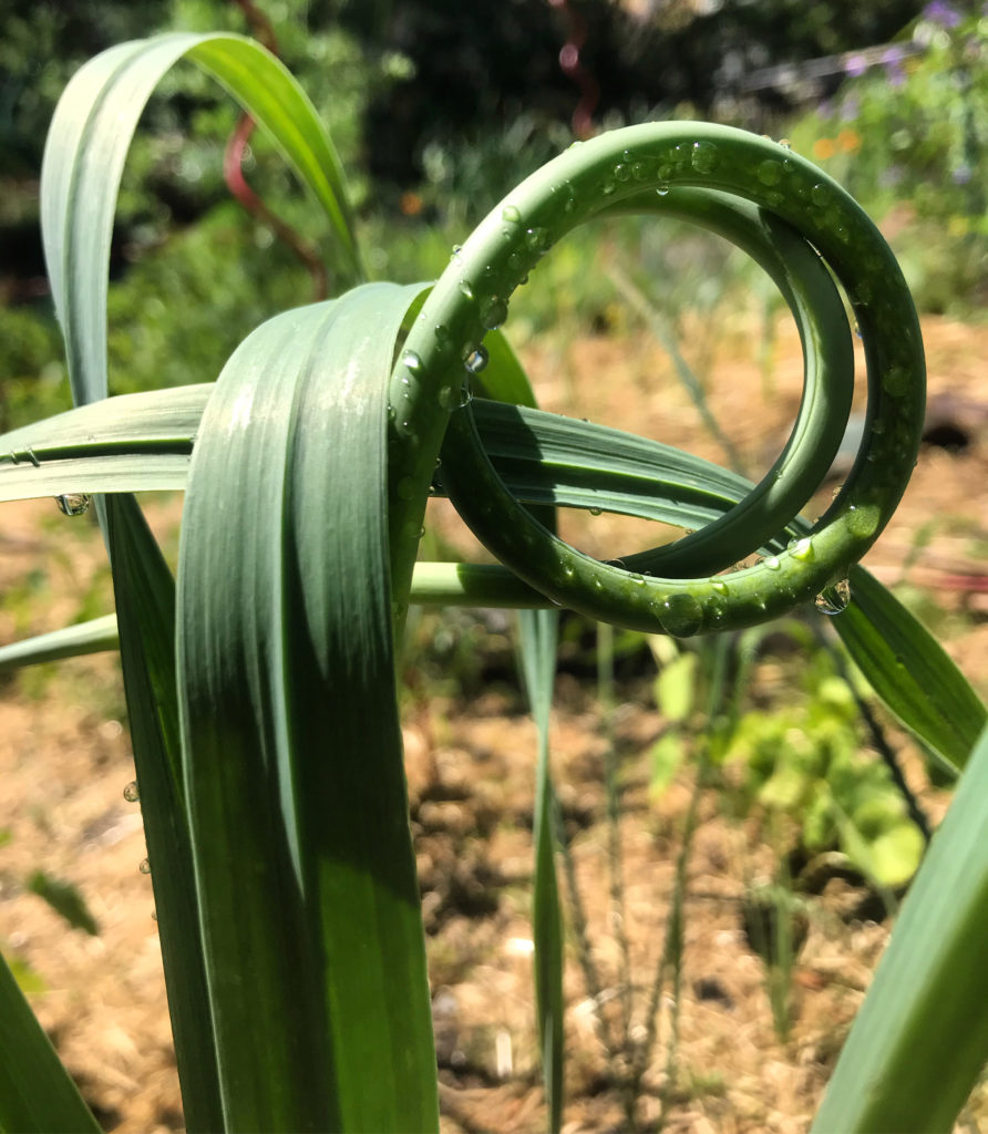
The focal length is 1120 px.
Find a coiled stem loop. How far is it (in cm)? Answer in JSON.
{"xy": [792, 254], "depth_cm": 17.3}
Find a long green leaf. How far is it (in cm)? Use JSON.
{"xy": [105, 151], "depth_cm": 21.5}
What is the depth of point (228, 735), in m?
0.150
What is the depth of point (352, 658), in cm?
14.8
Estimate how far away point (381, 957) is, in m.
0.152
